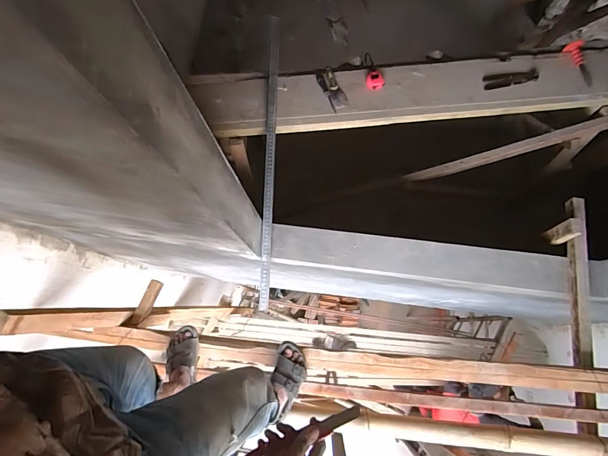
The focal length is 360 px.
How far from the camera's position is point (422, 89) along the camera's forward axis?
1.517m

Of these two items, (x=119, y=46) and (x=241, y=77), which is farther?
(x=241, y=77)

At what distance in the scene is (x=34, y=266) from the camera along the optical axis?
141.9 centimetres

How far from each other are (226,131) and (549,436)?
5.229 feet

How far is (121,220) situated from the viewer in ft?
3.556

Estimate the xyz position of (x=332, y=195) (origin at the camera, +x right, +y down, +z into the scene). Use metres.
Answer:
(0.157, -0.177, 1.994)

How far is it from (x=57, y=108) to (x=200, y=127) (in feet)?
0.919

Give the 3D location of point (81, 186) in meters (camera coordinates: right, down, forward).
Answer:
(-0.487, -0.091, 0.795)

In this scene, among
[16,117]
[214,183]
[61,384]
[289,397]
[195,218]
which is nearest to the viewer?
[61,384]

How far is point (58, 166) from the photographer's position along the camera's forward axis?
691mm

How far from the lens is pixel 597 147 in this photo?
192.6 centimetres

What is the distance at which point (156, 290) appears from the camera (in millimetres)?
1429

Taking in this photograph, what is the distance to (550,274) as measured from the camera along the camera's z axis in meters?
1.367

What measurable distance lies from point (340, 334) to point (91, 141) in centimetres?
225.4

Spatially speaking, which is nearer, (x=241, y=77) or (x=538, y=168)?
(x=241, y=77)

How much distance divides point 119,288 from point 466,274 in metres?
1.786

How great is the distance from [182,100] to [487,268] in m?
1.254

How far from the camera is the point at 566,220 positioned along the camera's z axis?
1359mm

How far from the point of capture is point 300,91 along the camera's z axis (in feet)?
4.985

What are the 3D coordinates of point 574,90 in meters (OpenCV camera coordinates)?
(1.104, -0.563, 1.479)

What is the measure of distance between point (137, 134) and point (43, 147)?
221 mm

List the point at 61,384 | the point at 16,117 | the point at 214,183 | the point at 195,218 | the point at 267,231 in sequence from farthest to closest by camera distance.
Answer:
1. the point at 267,231
2. the point at 195,218
3. the point at 214,183
4. the point at 16,117
5. the point at 61,384
